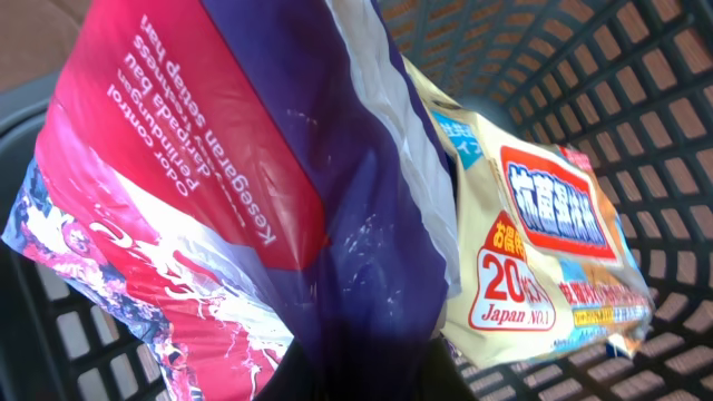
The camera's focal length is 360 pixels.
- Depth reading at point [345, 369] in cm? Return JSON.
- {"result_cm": 6.9}
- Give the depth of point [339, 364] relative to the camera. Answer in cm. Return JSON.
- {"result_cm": 7.0}
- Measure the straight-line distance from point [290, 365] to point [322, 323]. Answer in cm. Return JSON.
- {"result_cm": 1.0}
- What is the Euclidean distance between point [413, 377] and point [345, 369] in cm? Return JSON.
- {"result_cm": 1.3}
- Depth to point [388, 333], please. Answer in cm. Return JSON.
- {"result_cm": 6.8}
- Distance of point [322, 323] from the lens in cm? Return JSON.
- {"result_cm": 7.1}
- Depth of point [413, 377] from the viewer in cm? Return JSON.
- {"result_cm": 6.5}
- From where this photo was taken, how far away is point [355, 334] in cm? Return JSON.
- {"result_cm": 6.9}
